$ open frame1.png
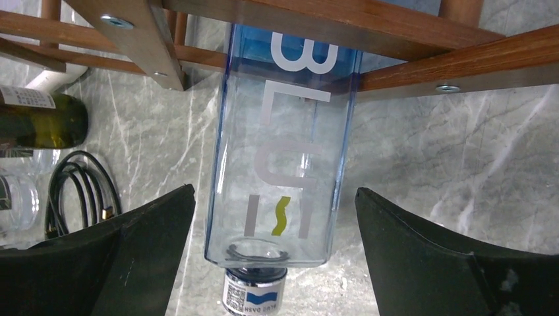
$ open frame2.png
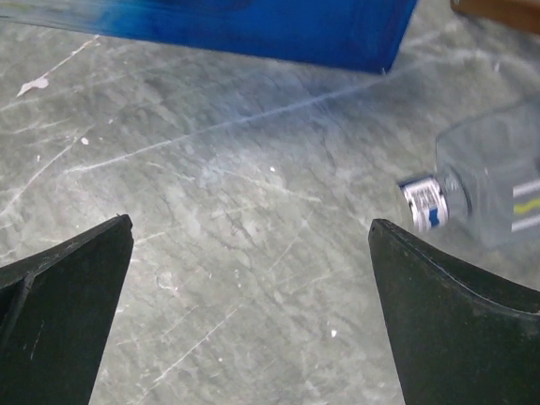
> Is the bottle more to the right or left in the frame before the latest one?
left
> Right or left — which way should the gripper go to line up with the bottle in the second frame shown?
right
